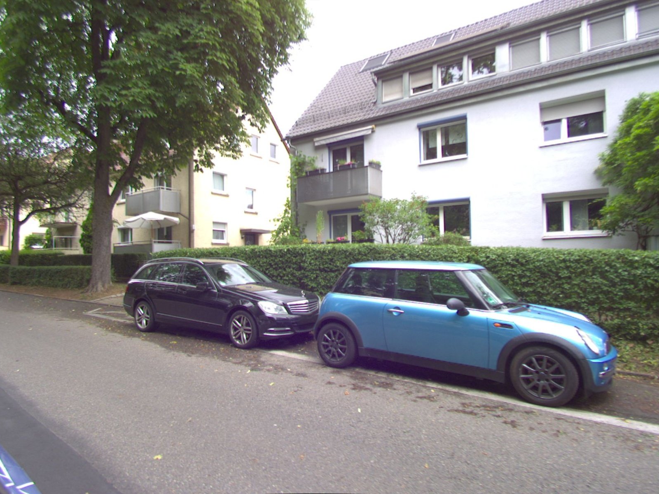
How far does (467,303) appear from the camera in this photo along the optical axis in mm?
4540

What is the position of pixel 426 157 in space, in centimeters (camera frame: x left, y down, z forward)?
(-370, -334, 1591)

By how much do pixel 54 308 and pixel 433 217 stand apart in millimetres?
12248

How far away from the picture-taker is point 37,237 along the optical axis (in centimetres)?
3102

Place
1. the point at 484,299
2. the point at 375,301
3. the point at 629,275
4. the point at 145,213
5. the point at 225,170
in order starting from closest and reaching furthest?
the point at 484,299 < the point at 375,301 < the point at 629,275 < the point at 145,213 < the point at 225,170

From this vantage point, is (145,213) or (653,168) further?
(145,213)

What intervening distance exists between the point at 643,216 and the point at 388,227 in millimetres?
6443

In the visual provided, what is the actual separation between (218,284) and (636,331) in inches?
256

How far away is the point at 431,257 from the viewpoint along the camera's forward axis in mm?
7571

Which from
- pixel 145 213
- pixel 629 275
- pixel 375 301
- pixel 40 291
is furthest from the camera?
pixel 145 213

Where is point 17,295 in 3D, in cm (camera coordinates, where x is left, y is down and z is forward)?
(1303, 198, 1678)

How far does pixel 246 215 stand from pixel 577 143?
18615 mm

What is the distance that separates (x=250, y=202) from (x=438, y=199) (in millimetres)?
16582

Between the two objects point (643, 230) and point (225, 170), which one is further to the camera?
point (225, 170)

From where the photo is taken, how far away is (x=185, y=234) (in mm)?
23089

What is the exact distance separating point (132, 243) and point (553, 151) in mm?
23640

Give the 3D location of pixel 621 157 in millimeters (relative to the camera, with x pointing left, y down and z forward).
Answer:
(-8118, -2428, 11682)

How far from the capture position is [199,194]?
23070mm

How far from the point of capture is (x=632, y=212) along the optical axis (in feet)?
34.7

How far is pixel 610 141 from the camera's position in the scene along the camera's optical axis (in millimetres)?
12277

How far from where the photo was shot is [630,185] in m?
11.1

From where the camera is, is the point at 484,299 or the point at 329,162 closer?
the point at 484,299

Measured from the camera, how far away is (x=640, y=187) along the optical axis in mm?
10286
